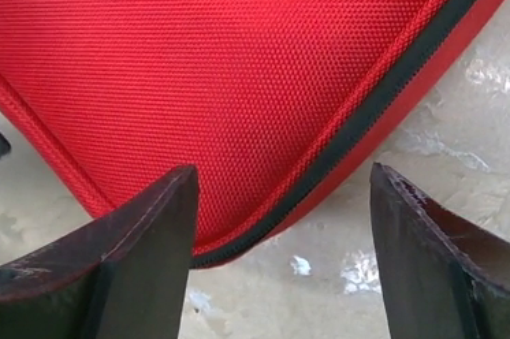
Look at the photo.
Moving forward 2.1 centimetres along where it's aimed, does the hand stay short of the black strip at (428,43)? Yes.
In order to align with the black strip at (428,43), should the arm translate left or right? Right.
